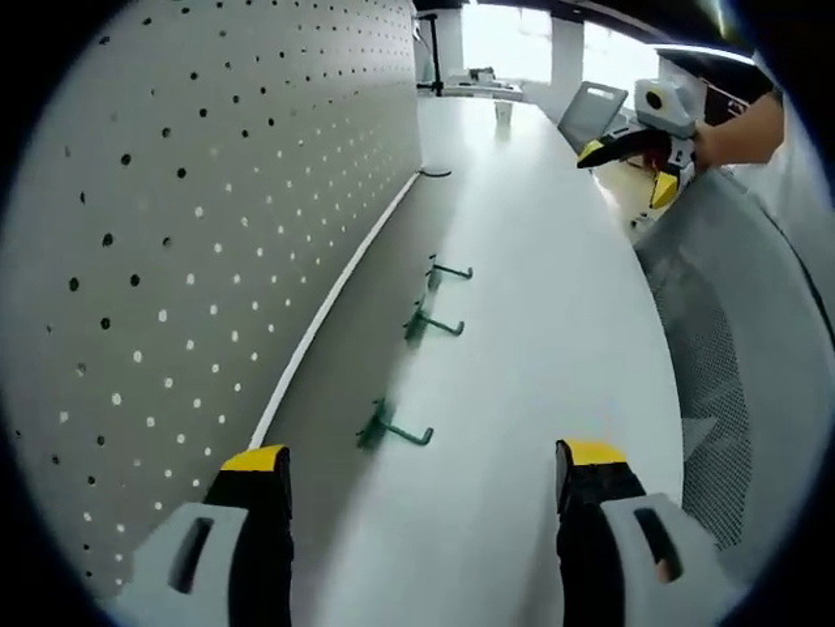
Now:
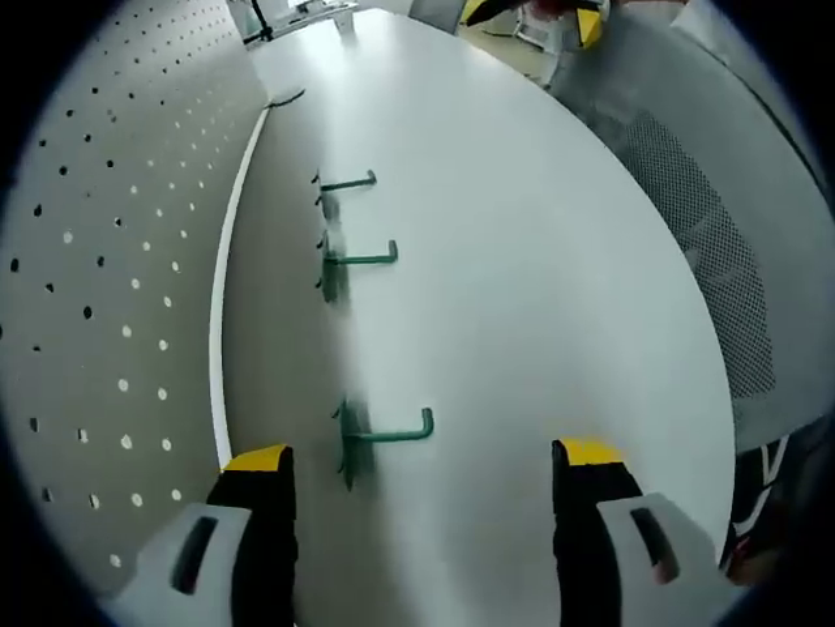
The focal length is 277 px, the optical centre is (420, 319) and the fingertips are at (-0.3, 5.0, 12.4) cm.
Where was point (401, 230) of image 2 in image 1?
[474, 316]
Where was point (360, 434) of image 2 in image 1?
[383, 421]
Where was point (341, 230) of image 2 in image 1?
[434, 300]
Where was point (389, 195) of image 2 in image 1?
[477, 290]
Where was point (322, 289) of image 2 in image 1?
[406, 329]
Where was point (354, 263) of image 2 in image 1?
[432, 324]
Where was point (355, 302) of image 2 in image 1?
[422, 347]
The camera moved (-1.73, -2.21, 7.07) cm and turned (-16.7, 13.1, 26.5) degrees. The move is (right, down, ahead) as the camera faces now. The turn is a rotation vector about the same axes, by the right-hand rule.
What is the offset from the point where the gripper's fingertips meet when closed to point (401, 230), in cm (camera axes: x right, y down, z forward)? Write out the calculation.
In image 1: (474, 316)
Lens distortion: too large to triangulate
Estimated depth ≈ 16.3 cm
Right of the camera ≈ -1.2 cm
Down from the camera ≈ -5.4 cm
From the fingertips = (right, down, depth) − fingertips = (-1.2, -5.4, 16.3) − (-0.3, 5.0, 12.4) = (-0.9, -10.4, 3.9) cm
If I closed now, would that point be between the fingertips? no
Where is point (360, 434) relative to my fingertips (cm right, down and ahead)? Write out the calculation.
In image 1: (383, 421)
Lens distortion: small
With the camera's turn undone = (383, 421) rotated by (16.7, -13.1, -26.5) degrees = (353, 360)
Shift in y = 360 − 434 = -74 px
Pixels from centre = 360 − 319 = 41 px
Depth = (focal length × move down − pixels from centre × move ahead) ÷ shift = (277 × (-2.21) − 41 × 7.07) ÷ (-74) = (-612.17 − 289.87) ÷ (-74) = -902.04 ÷ (-74) = 12.2 cm
Right of the camera ≈ -2.9 cm
Down from the camera ≈ 5.5 cm
From the fingertips = (right, down, depth) − fingertips = (-2.9, 5.5, 12.2) − (-0.3, 5.0, 12.4) = (-2.6, 0.5, -0.2) cm
If I closed now, would that point be between the fingertips? maybe
